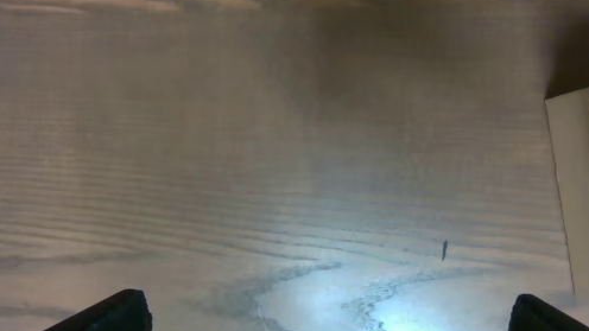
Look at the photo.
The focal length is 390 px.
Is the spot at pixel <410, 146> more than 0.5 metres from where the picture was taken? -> nope
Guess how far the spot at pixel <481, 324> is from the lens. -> 0.253 metres
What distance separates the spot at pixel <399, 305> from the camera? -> 0.264 metres
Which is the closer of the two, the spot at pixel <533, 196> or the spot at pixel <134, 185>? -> the spot at pixel <533, 196>
